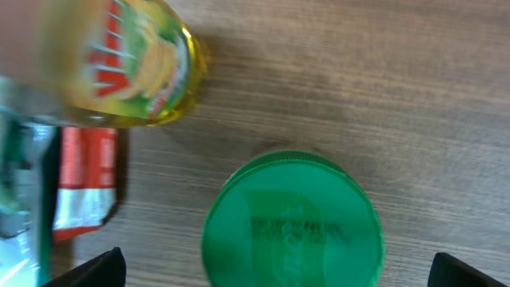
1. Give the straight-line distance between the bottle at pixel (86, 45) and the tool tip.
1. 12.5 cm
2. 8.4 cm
2.
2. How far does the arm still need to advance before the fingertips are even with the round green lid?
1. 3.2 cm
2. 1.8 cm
2.
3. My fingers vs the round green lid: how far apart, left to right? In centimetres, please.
0.6 cm to the right
